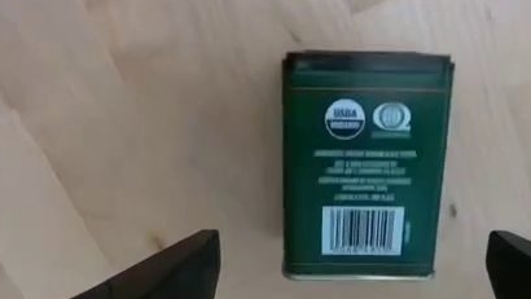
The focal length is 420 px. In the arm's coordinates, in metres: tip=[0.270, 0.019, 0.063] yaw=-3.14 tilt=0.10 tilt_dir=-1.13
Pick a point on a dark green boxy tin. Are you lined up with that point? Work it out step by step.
Dark green boxy tin: pixel (365, 99)
Where the gripper would land: (349, 199)
Offset right in the picture ≈ 0.005 m
Offset up in the picture ≈ 0.035 m
Picture right, in the arm's axes = (cos(yaw), sin(yaw)) = (cos(-3.14), sin(-3.14)) = (-1.000, -0.002)
Picture up, in the arm's axes = (-sin(yaw), cos(yaw)) = (0.002, -1.000)
Move = offset right · picture right + offset up · picture up = 0.005 · (-1.000, -0.002) + 0.035 · (0.002, -1.000) = (-0.005, -0.035) m
New position = tip + move = (0.270, 0.019) + (-0.005, -0.035) = (0.265, -0.016) m
Distance to move = √((-0.005)² + (-0.035)²) = 0.035 m
Lined up (within 0.02 m)? 0.035 ≥ 0.02, so no
